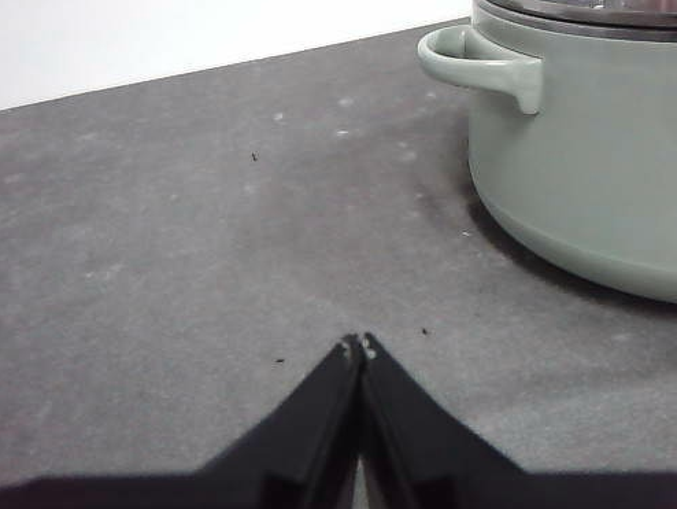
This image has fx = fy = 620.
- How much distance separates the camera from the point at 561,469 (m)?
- 0.236 m.
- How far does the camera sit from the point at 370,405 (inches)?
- 4.1 in.
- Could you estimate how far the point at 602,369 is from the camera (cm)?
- 27.1 cm.
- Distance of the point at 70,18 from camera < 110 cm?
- Yep.
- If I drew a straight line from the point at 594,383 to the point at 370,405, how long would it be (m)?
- 0.195 m.
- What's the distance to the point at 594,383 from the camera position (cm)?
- 26.6 cm.
